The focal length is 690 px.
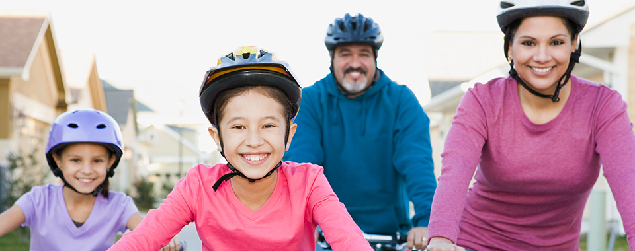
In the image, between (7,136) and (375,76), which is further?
(7,136)

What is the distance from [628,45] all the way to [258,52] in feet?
46.2

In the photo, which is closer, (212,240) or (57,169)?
(212,240)

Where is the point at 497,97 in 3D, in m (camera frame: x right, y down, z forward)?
(0.94, -0.15, 3.57)

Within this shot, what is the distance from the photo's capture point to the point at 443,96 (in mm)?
22109

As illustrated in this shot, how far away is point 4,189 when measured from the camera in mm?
18219

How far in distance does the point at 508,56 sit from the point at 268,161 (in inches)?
57.5

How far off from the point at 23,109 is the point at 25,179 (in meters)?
4.77

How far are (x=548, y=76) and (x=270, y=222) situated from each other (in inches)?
62.3

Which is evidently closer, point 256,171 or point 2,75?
point 256,171

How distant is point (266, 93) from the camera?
333 centimetres

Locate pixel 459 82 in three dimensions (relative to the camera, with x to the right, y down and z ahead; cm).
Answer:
(569, -171, 2750)

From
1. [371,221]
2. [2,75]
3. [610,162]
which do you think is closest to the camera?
[610,162]

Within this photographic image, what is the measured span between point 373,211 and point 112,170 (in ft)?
7.13

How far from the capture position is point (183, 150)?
65.6 m

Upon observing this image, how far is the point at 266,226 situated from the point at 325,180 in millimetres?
380

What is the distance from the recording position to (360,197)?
191 inches

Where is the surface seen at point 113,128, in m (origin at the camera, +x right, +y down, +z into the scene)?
(-1.65, 0.02, 5.53)

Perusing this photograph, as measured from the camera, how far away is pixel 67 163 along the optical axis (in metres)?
5.37

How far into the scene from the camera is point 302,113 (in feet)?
16.1

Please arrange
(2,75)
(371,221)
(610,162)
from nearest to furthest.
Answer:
(610,162) → (371,221) → (2,75)

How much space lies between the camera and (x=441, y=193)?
3271 mm

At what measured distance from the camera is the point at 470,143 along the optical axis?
3.43 metres
